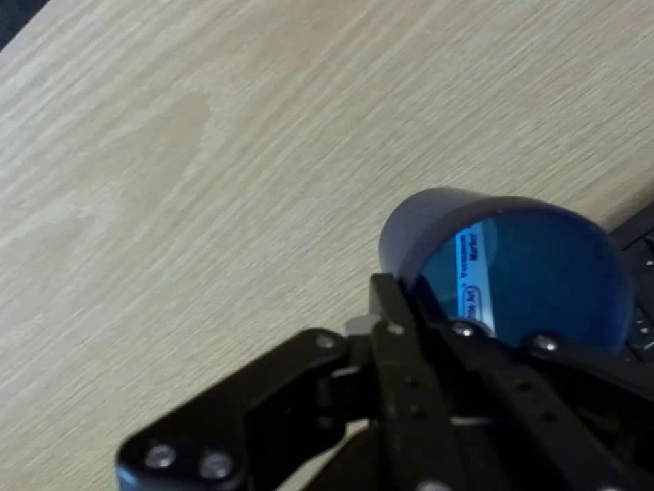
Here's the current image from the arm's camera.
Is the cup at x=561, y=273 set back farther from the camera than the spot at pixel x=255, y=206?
nope

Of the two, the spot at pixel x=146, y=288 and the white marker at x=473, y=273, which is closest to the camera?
the white marker at x=473, y=273

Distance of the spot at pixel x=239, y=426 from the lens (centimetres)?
roughly 9.1 centimetres

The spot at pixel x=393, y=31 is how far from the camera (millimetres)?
roughly 275 millimetres

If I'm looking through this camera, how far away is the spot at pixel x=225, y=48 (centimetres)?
roughly 27.4 centimetres

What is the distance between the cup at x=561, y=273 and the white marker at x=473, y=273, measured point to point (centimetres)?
roughly 3.1 centimetres

